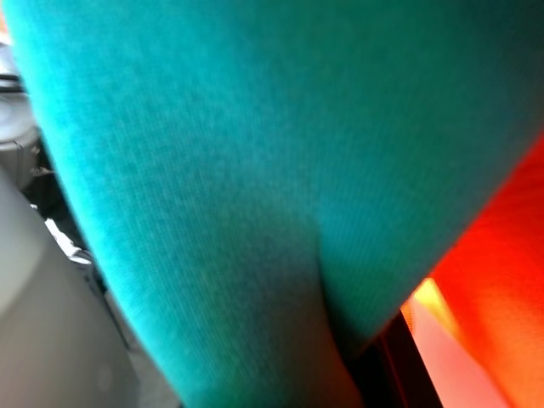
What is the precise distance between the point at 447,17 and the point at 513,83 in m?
0.014

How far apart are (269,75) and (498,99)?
0.112 ft

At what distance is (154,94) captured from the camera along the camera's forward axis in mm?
47

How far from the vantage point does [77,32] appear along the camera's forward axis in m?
0.044

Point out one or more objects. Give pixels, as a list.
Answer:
- backpack (256, 170)

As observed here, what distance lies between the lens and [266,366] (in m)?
0.056

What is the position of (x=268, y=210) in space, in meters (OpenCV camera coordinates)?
(0.000, 0.001, 0.054)

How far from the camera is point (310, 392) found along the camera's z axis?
58 mm

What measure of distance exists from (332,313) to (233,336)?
0.019 metres

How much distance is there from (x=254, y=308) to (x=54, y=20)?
0.050 metres

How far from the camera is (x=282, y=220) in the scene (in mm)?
55

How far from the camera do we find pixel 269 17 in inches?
1.77

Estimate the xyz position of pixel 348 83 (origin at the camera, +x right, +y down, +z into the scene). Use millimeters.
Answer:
(12, -18, 49)

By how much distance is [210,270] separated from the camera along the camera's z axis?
0.053m

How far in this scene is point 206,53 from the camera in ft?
0.152
